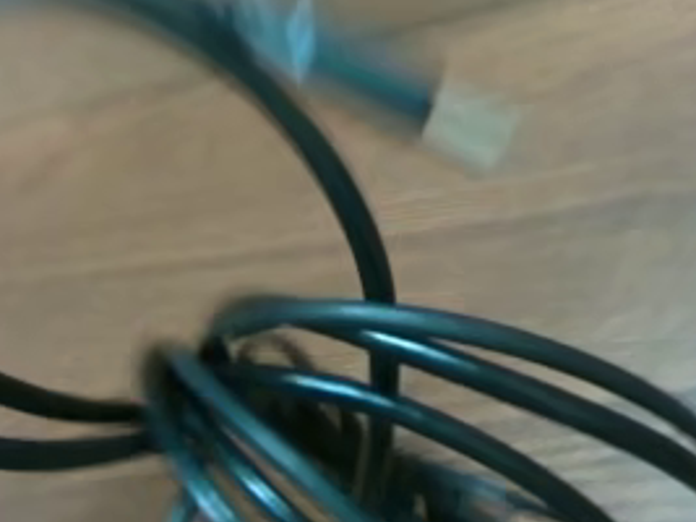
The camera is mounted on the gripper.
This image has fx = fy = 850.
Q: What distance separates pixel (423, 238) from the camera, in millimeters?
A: It's roughly 471 millimeters from the lens.
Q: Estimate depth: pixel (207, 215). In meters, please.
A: It's 0.566 meters away.
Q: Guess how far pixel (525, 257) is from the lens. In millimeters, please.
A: It's about 433 millimeters away.
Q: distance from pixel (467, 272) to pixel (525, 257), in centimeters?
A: Looks like 3.1 centimeters.
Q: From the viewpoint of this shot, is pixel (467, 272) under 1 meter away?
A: Yes
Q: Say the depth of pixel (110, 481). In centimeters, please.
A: It's about 48.9 centimeters away.
